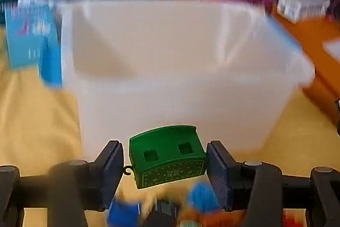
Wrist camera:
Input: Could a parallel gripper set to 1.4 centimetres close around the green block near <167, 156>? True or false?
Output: false
